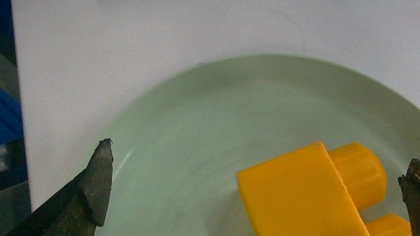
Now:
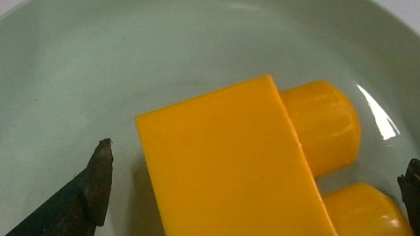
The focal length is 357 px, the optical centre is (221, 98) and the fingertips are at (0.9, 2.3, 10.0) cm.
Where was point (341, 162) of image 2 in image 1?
[375, 199]
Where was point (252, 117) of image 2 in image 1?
[311, 170]
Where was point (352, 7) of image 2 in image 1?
[369, 89]
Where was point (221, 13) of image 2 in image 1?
[275, 95]
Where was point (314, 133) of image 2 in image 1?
[354, 180]
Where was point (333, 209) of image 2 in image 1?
[372, 232]
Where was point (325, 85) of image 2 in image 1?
[358, 145]
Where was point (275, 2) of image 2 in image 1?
[314, 86]
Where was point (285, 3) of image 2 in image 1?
[321, 86]
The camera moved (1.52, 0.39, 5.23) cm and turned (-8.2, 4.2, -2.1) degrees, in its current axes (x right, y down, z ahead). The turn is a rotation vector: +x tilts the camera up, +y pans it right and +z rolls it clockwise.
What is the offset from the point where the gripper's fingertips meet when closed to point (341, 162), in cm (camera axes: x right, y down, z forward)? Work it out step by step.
In image 1: (375, 199)
Lens distortion: small, but the shift is too small to rely on once the turn is undone
Estimated depth ≈ 9.7 cm
Right of the camera = (x - centre x) × depth / focal length = (341 - 221) × 9.7 / 357 = 3.3 cm
Down from the camera = (y - centre y) × depth / focal length = (162 - 98) × 9.7 / 357 = 1.7 cm
Offset = (right, down, depth) - fingertips = (3.3, 1.7, 9.7) - (0.9, 2.3, 10.0) = (2.4, -0.6, -0.3) cm
If I closed now, would that point be between the fingertips? maybe
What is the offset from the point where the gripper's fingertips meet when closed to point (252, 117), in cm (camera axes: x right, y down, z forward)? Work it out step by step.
In image 1: (311, 170)
Lens distortion: small
With the camera's turn undone = (311, 170) rotated by (8.2, -4.2, 2.1) degrees = (281, 120)
Disparity in x = 281 - 252 = 29 px
Pixels from centre = 281 - 221 = 60 px
Depth = (focal length × move right - pixels from centre × move ahead) / disparity = (357 × 1.52 - 60 × 5.23) / 29 = (542.64 - 313.8) / 29 = 228.84 / 29 = 7.9 cm
Right of the camera = (x - centre x) × depth / focal length = (252 - 221) × 7.9 / 357 = 0.7 cm
Down from the camera = (y - centre y) × depth / focal length = (117 - 98) × 7.9 / 357 = 0.4 cm
Offset = (right, down, depth) - fingertips = (0.7, 0.4, 7.9) - (0.9, 2.3, 10.0) = (-0.2, -1.9, -2.1) cm
If I closed now, would that point be between the fingertips? no
